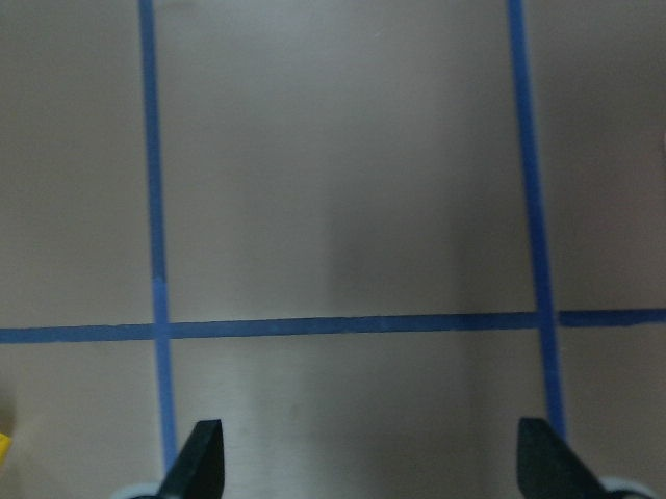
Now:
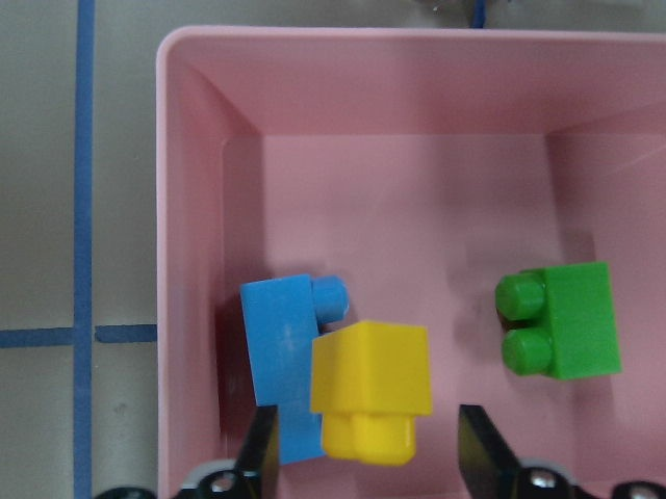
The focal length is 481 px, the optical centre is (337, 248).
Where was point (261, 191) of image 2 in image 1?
out of view
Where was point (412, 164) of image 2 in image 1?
out of view
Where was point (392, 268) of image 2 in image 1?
out of view
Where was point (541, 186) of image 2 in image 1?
out of view
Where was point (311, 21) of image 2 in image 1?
out of view
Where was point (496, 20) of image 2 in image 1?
out of view
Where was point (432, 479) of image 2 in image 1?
out of view
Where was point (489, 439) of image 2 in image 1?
on the gripper
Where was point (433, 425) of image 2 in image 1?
out of view
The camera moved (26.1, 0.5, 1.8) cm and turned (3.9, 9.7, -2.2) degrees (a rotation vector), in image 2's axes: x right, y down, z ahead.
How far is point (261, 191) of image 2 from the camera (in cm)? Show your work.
In image 1: out of view, so can't triangulate
Depth by eye: about 29.6 cm
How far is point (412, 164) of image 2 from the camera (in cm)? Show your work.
In image 1: out of view, so can't triangulate
Depth by eye: about 30.5 cm
